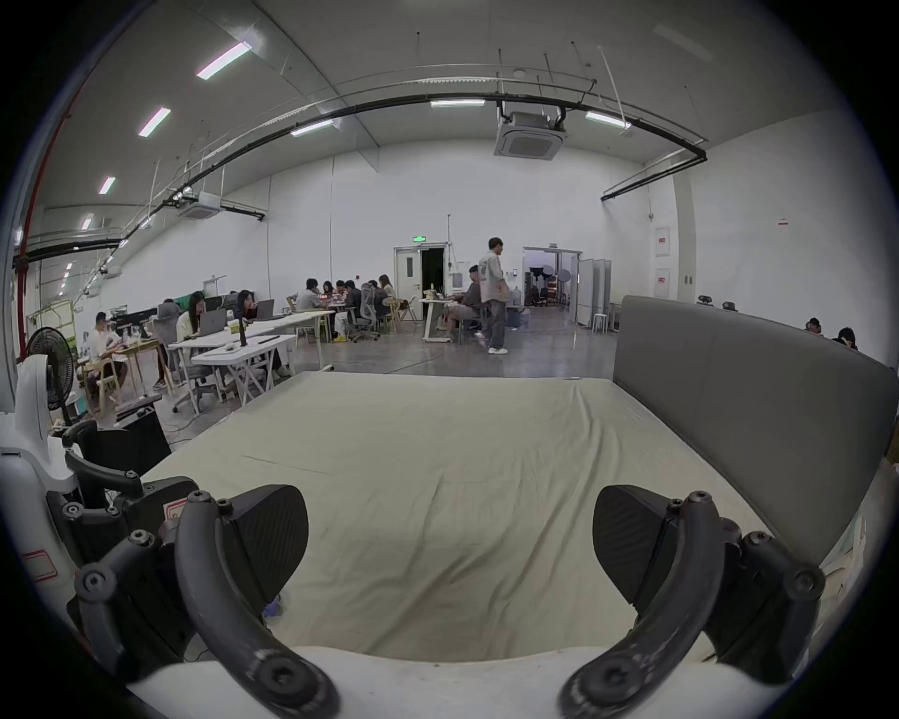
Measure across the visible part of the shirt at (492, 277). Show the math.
Physical size: about 73.2 cm
Edges: (490, 251), (494, 299)
Size in the image = sqrt((494 - 490)^2 + (299 - 251)^2) = 48 px
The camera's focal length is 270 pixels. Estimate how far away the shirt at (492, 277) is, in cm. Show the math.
Distance from the camera = focal length * physical size / size in the image = 270 * 73.2 / 48 = 411.8 cm
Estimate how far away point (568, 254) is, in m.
6.820
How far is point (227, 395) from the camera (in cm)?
226.7
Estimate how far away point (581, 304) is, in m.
6.476
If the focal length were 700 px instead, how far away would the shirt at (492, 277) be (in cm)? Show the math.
Distance from the camera = focal length * physical size / size in the image = 700 * 73.2 / 48 = 1067.5 cm
